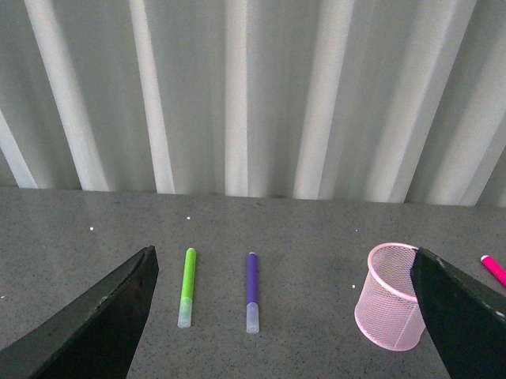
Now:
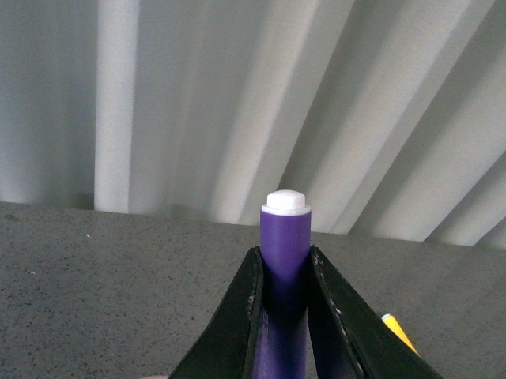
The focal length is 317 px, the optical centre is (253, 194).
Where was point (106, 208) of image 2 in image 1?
[304, 197]
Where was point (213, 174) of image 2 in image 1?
[368, 169]
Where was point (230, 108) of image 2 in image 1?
[380, 124]
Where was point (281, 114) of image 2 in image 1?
[418, 122]
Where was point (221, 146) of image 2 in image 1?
[374, 149]
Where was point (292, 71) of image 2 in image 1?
[424, 95]
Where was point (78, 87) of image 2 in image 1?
[293, 125]
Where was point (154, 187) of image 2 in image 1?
[333, 180]
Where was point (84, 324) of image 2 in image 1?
[323, 250]
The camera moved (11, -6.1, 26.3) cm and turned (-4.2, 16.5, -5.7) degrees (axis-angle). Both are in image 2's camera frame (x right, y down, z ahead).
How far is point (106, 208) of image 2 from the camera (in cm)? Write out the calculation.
In image 1: (304, 197)
Lens distortion: small
With the camera's turn undone = (304, 197) rotated by (4.2, -16.5, 5.7) degrees = (213, 174)
Parallax in x = 213 - 106 = 107 px
Pixels from centre = 213 - 253 = -40 px
Depth = (focal length · move right - pixels from centre · move ahead) / parallax = (317 · 11 - (-40) · 26.3) / 107 = (3487 - (-1052)) / 107 = 4539 / 107 = 42.4 cm
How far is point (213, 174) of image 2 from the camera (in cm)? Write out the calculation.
In image 1: (368, 169)
Lens distortion: small
With the camera's turn undone = (368, 169) rotated by (4.2, -16.5, 5.7) degrees = (276, 154)
Parallax in x = 276 - 213 = 63 px
Pixels from centre = 276 - 253 = 23 px
Depth = (focal length · move right - pixels from centre · move ahead) / parallax = (317 · 11 - 23 · 26.3) / 63 = (3487 - 604.9) / 63 = 2882.1 / 63 = 45.7 cm
